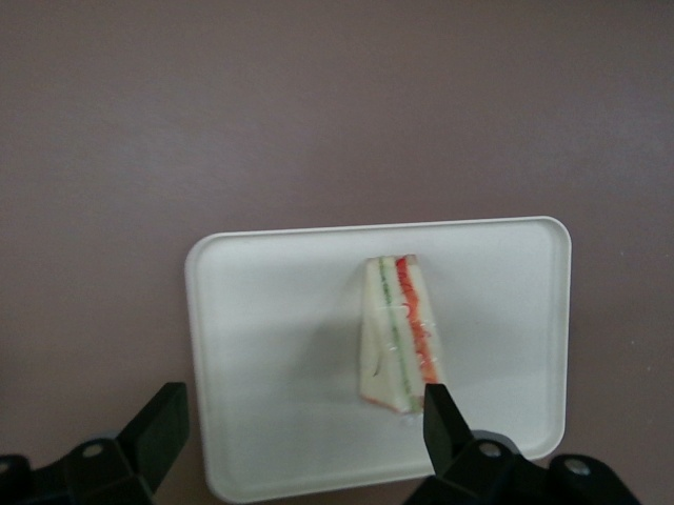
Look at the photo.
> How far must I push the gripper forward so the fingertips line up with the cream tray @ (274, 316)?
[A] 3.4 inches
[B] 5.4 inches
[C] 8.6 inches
[C] 8.6 inches
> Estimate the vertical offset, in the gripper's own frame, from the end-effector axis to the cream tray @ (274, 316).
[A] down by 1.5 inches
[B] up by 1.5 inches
[A] down by 1.5 inches
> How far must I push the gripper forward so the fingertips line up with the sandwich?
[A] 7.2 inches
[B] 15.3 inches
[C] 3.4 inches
[A] 7.2 inches
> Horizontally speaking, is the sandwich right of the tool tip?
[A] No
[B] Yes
[B] Yes
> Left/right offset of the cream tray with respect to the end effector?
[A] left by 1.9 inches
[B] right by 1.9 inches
[A] left by 1.9 inches
